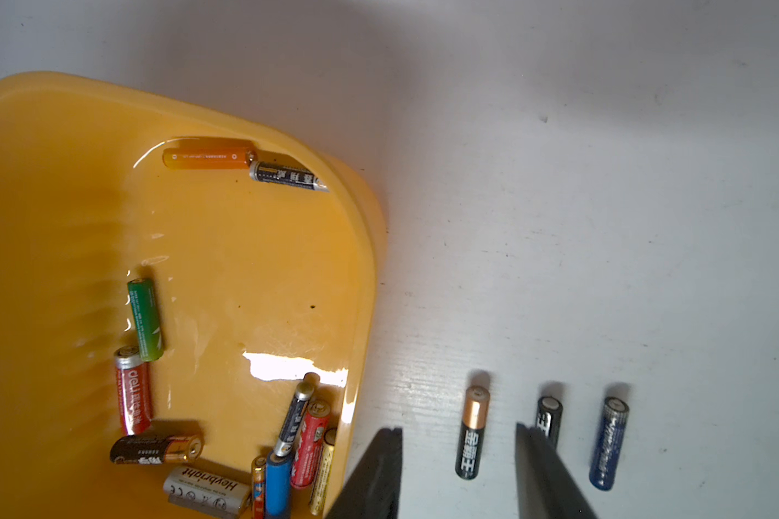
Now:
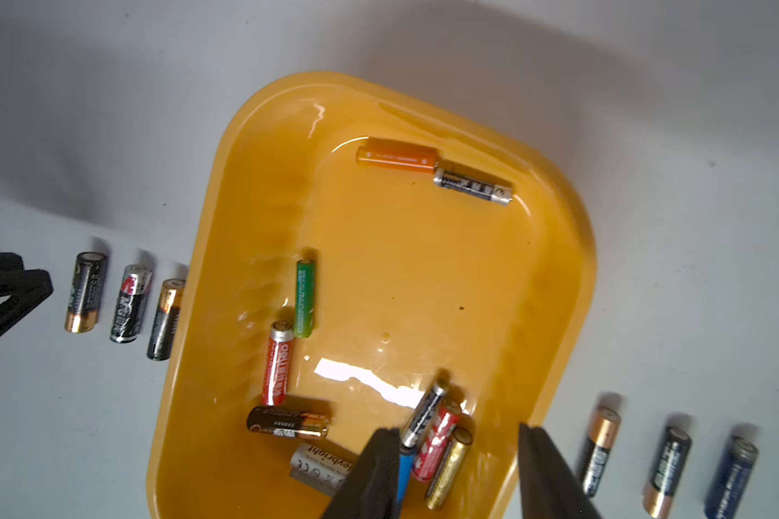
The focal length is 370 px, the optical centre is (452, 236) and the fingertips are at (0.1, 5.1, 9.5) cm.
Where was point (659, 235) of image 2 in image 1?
[503, 201]
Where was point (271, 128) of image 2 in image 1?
[21, 143]
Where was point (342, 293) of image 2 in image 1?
[187, 308]
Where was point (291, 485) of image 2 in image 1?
[172, 510]
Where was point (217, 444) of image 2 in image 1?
[77, 481]
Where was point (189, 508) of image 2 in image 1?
out of view
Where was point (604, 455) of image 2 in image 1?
[476, 436]
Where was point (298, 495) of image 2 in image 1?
out of view
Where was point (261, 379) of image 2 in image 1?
[117, 410]
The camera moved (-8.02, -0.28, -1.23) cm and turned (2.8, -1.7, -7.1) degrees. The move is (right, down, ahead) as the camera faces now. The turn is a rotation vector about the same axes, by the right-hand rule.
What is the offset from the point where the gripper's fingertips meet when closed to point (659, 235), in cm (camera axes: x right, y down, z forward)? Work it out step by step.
In image 1: (503, 201)
Lens distortion: small
Without the rotation = (503, 201) rotated by (-2.8, 1.7, 7.1) degrees = (517, 226)
Parallax in x = 517 − 659 = -142 px
Pixels from centre = 517 − 452 = 65 px
Depth = (focal length × move right − pixels from centre × move ahead) / parallax = (370 × (-8.02) − 65 × (-1.23)) / (-142) = (-2967.4 − (-79.95)) / (-142) = -2887.45 / (-142) = 20.3 cm
Right of the camera = (x − centre x) × depth / focal length = (659 − 452) × 20.3 / 370 = 11.4 cm
Down from the camera = (y − centre y) × depth / focal length = (235 − 236) × 20.3 / 370 = -0.1 cm
Offset = (right, down, depth) − fingertips = (11.4, -0.1, 20.3) − (0.1, 5.1, 9.5) = (11.3, -5.2, 10.8) cm
Between the fingers? no
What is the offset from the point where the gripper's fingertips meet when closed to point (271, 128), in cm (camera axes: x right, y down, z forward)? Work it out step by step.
In image 1: (21, 143)
Lens distortion: small
Without the rotation = (21, 143) rotated by (-2.8, 1.7, 7.1) degrees = (65, 115)
Parallax in x = 65 − 271 = -206 px
Pixels from centre = 65 − 452 = -387 px
Depth = (focal length × move right − pixels from centre × move ahead) / parallax = (370 × (-8.02) − (-387) × (-1.23)) / (-206) = (-2967.4 − 476.01) / (-206) = -3443.41 / (-206) = 16.7 cm
Right of the camera ≈ -8.2 cm
Down from the camera ≈ -4.6 cm
Offset = (right, down, depth) − fingertips = (-8.2, -4.6, 16.7) − (0.1, 5.1, 9.5) = (-8.3, -9.7, 7.2) cm
Between the fingers? no
